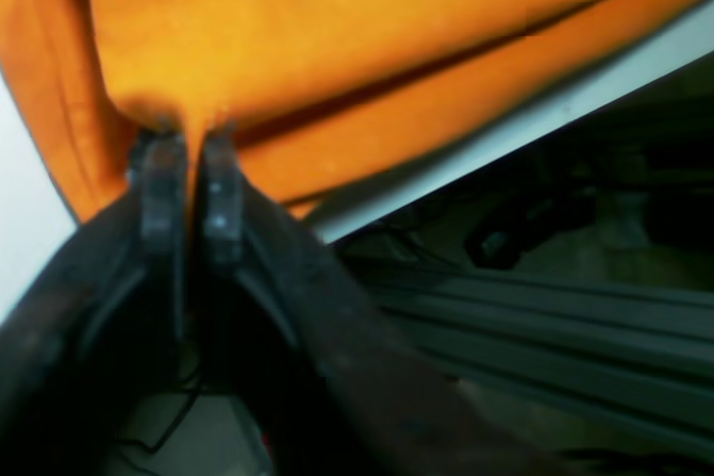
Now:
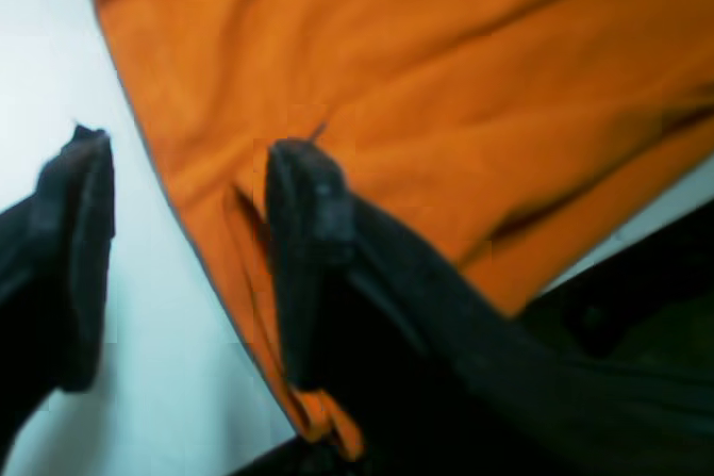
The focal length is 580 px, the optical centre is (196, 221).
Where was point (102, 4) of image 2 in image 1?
out of view
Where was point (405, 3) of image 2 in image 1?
out of view
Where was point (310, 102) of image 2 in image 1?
out of view
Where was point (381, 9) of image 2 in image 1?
out of view
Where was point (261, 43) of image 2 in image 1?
out of view
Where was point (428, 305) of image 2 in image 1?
on the gripper
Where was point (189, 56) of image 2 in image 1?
out of view
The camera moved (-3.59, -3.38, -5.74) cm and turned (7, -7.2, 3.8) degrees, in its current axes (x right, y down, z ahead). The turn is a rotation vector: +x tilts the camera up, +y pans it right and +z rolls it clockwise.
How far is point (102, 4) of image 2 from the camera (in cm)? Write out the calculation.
Match in image 1: out of view, so can't triangulate
Depth ≈ 22.0 cm
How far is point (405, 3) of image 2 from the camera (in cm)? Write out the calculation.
Match in image 1: out of view, so can't triangulate
Depth ≈ 25.8 cm
